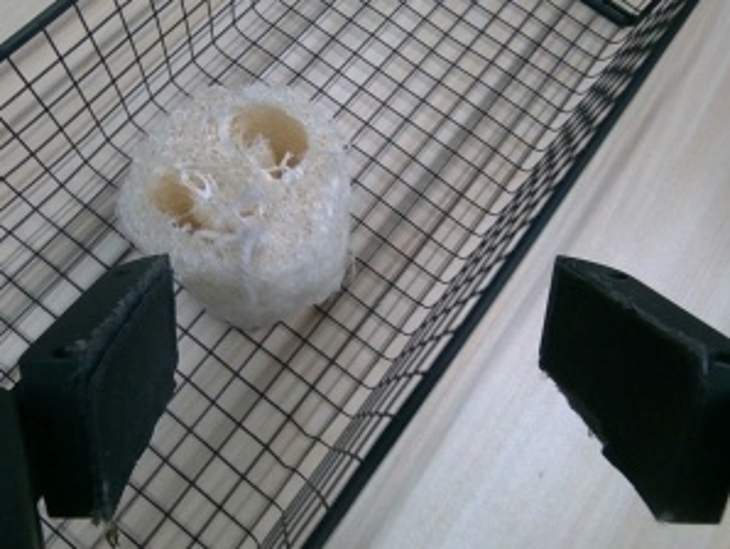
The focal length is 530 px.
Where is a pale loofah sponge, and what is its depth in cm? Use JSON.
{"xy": [236, 189], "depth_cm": 13.2}
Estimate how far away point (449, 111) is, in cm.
24.1
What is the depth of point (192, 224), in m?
0.131
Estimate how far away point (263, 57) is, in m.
0.241
